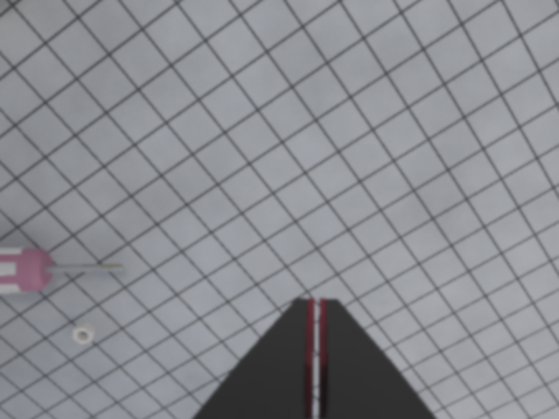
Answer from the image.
As for the nut seen at [83, 337] and the spot at pixel [40, 45], the farther away is the nut seen at [83, 337].
In this image, the depth of the spot at pixel [9, 147] is roughly 27.1 cm.
The spot at pixel [287, 98] appears at a camera distance of 25.5 cm.
